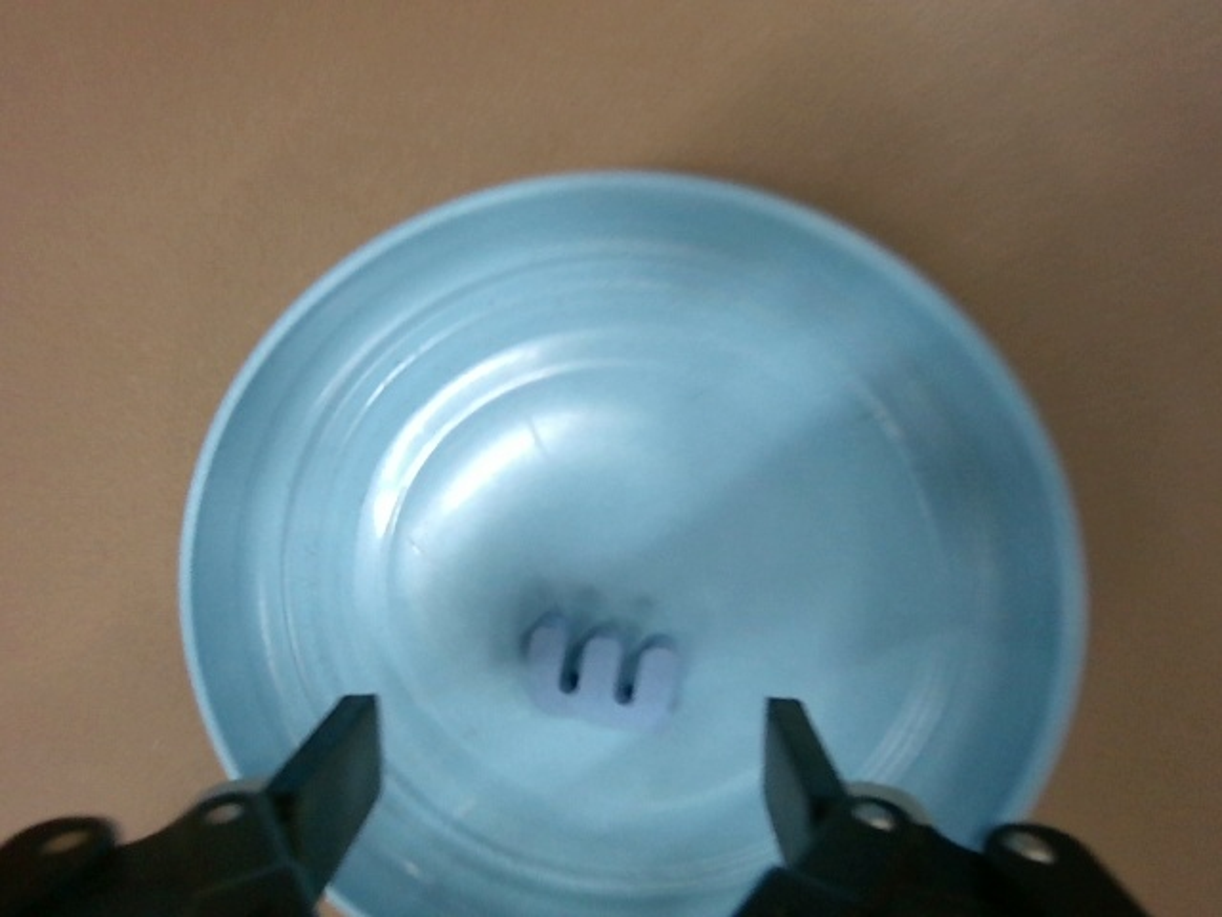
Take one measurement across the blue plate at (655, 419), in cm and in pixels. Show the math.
Real span ≈ 19.4 cm
Edge pixels: (182, 545), (1077, 545)
Span in pixels = 1077 - 182 = 895 px
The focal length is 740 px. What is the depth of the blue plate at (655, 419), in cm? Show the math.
Depth = focal length × real span / span in pixels = 740 × 19.4 / 895 = 16.0 cm
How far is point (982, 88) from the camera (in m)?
0.159
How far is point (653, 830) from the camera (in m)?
0.199
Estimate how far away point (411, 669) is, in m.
0.194
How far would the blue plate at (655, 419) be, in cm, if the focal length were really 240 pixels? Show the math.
Depth = focal length × real span / span in pixels = 240 × 19.4 / 895 = 5.2 cm
